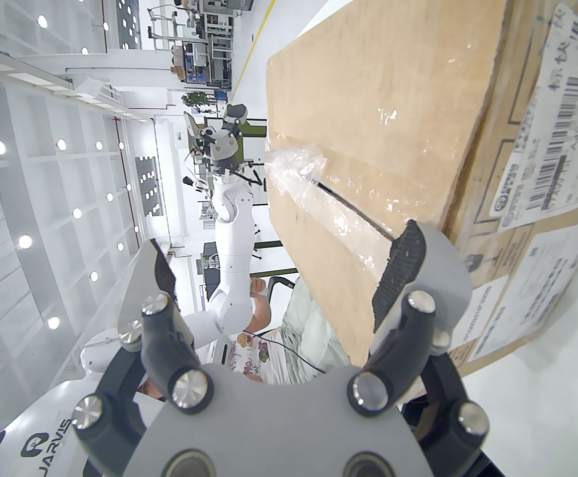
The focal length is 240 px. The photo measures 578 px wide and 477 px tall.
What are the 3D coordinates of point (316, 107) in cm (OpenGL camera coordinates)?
(2.0, 10.3, -17.8)

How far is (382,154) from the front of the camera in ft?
0.38

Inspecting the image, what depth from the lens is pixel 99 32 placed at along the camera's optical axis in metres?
4.45

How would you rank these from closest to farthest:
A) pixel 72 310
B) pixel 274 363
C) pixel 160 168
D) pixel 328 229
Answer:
pixel 328 229
pixel 274 363
pixel 72 310
pixel 160 168

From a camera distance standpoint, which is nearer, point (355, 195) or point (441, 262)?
point (441, 262)

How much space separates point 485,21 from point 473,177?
0.05 m

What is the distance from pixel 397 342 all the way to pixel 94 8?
7538 millimetres

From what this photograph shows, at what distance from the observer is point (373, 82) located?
0.11 meters

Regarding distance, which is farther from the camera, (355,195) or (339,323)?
(339,323)

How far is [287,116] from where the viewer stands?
9.49 inches

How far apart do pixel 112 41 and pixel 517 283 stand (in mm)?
7514

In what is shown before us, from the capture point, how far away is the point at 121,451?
5.4cm

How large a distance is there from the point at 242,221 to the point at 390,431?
0.58 metres

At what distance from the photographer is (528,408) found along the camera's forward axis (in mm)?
198

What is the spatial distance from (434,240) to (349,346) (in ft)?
0.44

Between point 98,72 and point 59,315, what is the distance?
4.69m

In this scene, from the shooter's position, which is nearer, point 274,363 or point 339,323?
point 339,323

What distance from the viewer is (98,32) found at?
14.495ft

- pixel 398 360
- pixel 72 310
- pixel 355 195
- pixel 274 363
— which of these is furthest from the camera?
pixel 72 310

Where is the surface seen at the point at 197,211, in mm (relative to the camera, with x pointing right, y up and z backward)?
(-2568, 737, -6502)

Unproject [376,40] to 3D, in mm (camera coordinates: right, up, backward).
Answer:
(42, 96, -105)

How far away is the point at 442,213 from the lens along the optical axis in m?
0.09

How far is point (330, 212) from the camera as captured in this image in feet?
0.59
